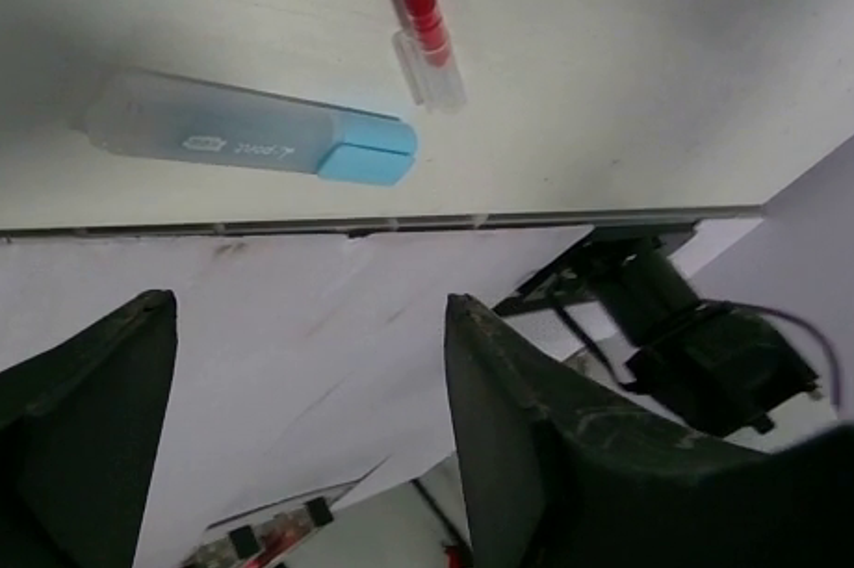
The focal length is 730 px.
Determine whether the light blue marker is wider than 0.39 inches.

Yep

